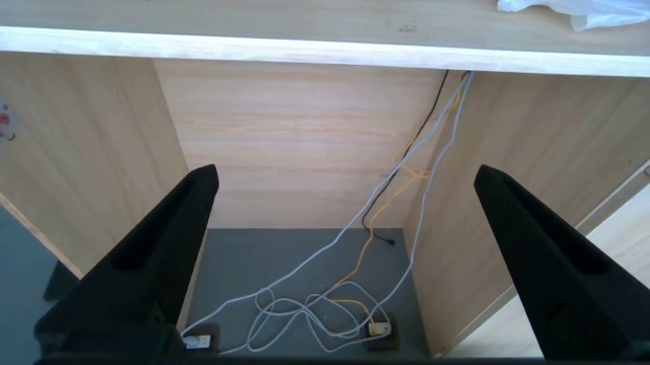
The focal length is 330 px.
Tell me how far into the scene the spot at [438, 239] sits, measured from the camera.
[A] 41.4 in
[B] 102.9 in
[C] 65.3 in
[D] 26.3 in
A

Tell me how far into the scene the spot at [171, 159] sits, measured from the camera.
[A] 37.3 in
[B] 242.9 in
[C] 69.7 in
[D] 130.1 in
A

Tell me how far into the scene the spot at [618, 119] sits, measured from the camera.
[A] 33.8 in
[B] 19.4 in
B

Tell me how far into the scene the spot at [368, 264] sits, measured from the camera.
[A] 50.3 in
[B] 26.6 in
A

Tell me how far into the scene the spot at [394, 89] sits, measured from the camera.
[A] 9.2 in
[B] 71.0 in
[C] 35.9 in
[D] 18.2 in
C

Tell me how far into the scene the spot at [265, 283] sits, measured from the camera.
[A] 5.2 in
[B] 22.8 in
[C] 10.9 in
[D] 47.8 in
D

